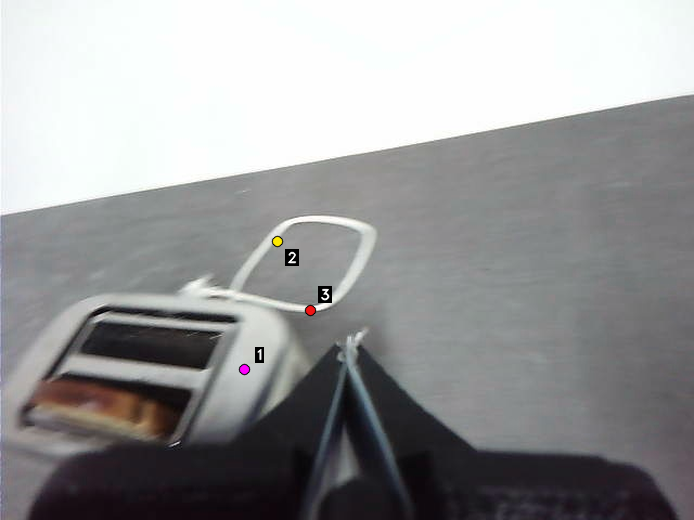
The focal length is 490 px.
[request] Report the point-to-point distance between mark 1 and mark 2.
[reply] 36.3 centimetres
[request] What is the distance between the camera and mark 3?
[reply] 62.5 centimetres
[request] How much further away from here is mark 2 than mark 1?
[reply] 34.4 centimetres
